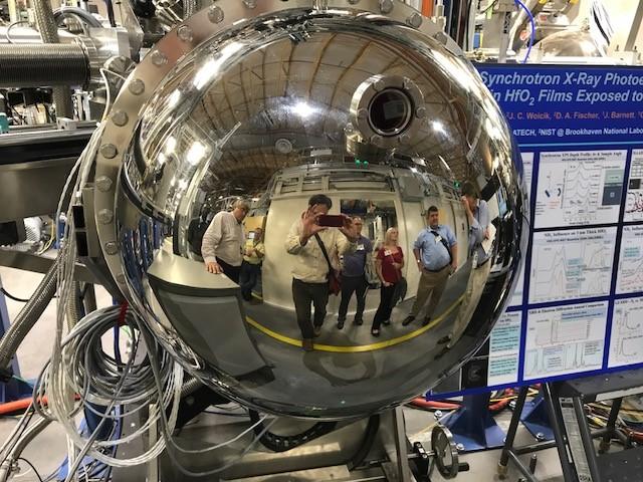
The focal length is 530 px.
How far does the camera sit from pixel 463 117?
1.69 feet

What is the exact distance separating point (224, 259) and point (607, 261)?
116cm

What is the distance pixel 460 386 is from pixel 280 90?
103cm

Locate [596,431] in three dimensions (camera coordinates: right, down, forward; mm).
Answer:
(996, 690, 1907)

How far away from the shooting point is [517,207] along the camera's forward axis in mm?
567

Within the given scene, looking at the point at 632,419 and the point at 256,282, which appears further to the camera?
the point at 632,419

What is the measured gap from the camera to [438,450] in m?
1.22

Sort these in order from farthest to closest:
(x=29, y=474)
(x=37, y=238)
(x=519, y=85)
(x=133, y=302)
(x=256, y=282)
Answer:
(x=37, y=238), (x=29, y=474), (x=519, y=85), (x=133, y=302), (x=256, y=282)

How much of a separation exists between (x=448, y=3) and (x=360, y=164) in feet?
3.10

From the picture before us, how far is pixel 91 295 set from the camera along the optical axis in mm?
1256

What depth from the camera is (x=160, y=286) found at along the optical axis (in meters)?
0.53

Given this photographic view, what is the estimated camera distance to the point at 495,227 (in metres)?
0.53

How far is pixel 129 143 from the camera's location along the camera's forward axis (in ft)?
1.90

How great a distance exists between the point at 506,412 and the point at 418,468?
107 centimetres

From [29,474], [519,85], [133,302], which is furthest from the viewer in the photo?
[29,474]

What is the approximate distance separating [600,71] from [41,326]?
2797 millimetres

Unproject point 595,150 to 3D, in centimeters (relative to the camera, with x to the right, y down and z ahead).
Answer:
(64, -21, 122)

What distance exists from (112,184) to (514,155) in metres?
0.46

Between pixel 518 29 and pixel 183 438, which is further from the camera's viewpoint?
pixel 518 29

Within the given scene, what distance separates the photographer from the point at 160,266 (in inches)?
20.5

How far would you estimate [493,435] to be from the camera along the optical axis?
77.2 inches

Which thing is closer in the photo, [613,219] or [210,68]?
[210,68]

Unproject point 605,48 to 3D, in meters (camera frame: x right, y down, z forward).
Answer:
(1.07, -0.73, 1.99)
